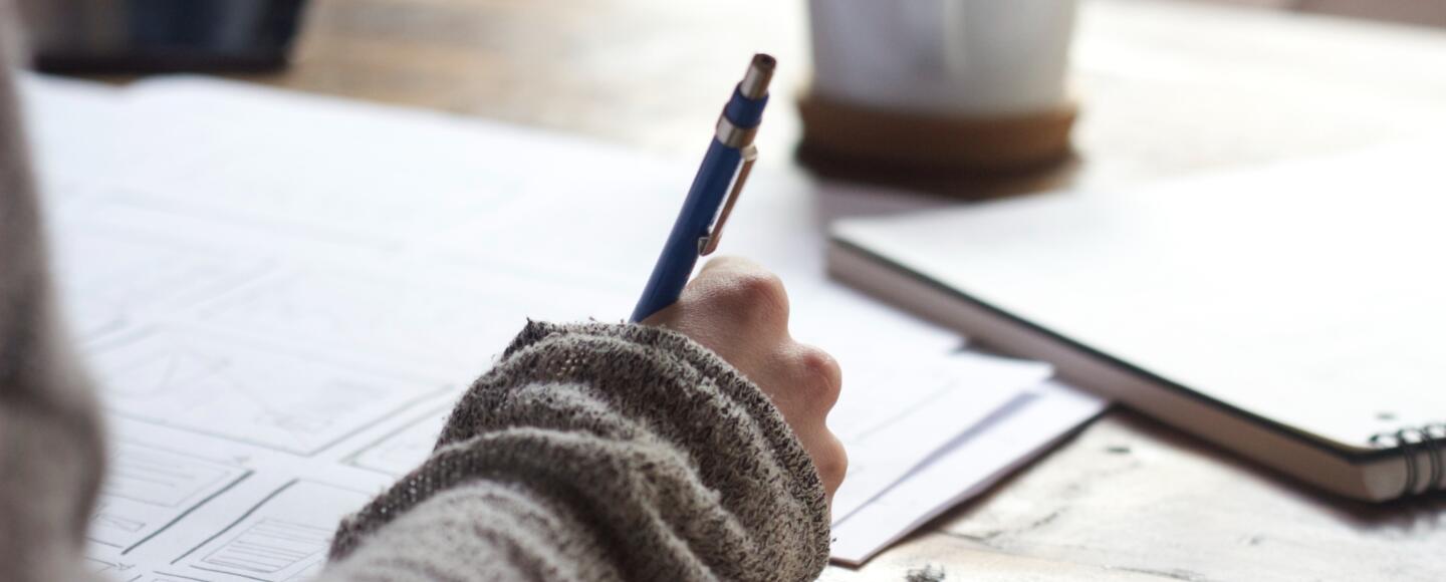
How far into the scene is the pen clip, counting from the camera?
About 0.646 m
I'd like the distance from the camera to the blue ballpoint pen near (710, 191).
About 0.642 m
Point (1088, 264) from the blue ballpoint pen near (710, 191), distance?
About 0.252 m
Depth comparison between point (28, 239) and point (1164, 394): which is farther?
Point (1164, 394)
